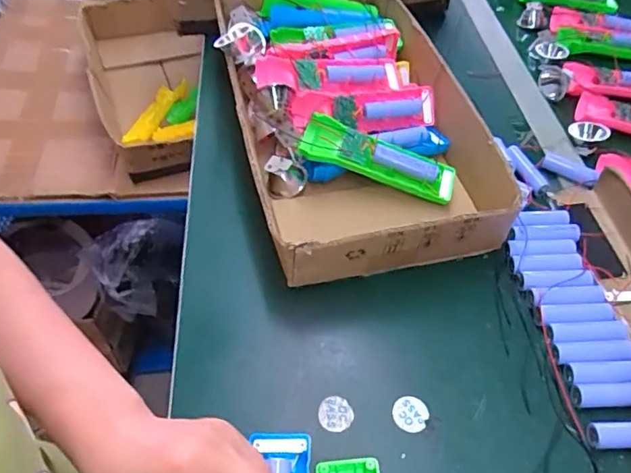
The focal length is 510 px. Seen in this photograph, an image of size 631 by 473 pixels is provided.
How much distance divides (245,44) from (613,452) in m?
0.505

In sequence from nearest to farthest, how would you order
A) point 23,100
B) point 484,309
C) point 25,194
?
1. point 484,309
2. point 25,194
3. point 23,100

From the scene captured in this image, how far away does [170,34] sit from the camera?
39.66 inches

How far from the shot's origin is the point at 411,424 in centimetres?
37.8

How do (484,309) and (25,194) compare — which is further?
(25,194)

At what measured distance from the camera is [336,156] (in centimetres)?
49.8

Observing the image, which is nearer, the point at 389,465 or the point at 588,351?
the point at 389,465

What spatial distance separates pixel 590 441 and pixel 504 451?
0.065m

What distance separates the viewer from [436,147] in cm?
55.0

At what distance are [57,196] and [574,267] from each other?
0.691 m

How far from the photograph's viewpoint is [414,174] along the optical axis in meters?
0.500

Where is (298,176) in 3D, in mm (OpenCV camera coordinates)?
(-15, -60, 525)

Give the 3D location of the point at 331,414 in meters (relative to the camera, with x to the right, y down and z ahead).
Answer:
(0.013, 0.135, 0.383)

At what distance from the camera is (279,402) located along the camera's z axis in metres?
0.385

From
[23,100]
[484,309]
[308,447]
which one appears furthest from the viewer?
[23,100]

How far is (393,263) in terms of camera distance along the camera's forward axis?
45.8 centimetres

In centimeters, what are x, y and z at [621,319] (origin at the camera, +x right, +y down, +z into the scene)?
(26.4, 7.1, 42.2)

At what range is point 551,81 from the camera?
64.5 cm

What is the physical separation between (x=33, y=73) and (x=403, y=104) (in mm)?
737

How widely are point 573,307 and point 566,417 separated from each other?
0.097 metres

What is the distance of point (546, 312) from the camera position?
426 millimetres

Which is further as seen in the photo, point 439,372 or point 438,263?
point 438,263

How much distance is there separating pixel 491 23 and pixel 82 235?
908mm
